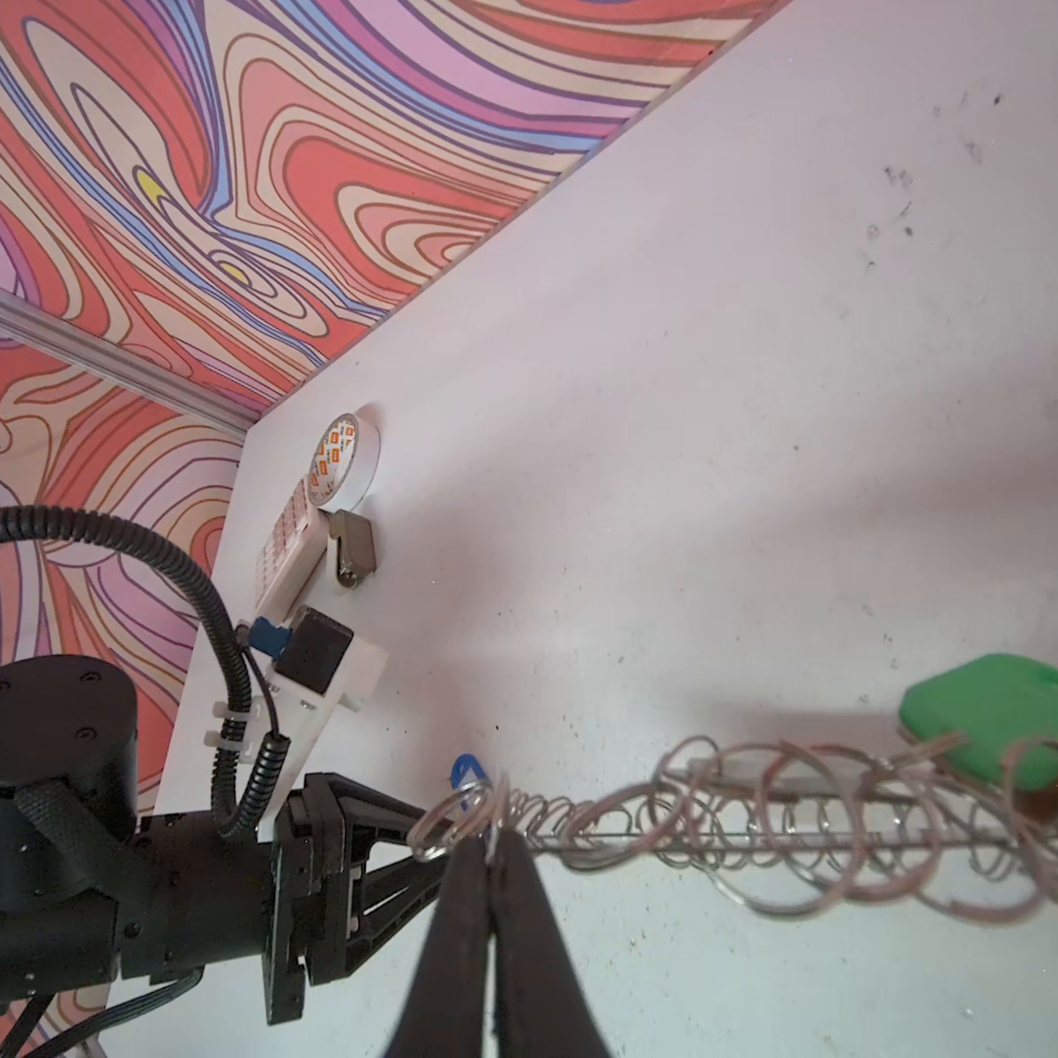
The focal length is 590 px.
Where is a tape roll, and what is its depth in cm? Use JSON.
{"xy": [348, 453], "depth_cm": 56.1}
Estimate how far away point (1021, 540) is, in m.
0.197
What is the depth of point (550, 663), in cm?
32.9
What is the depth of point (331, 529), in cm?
51.9
